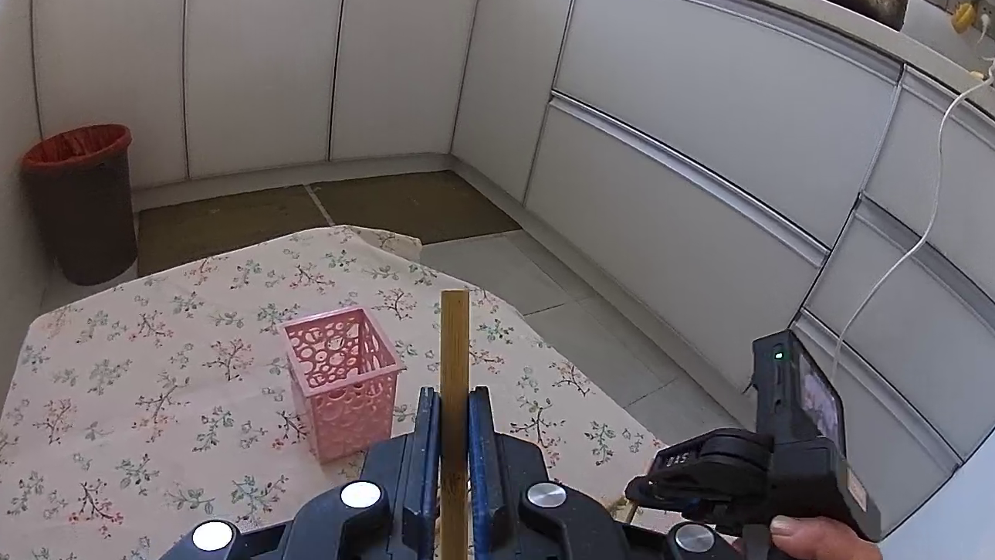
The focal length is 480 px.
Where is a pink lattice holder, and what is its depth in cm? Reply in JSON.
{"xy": [343, 361], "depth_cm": 40.6}
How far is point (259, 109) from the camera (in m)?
1.099
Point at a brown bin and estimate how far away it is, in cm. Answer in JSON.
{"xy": [77, 177], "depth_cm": 68.5}
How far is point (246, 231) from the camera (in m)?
1.089
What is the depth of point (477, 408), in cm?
11.2
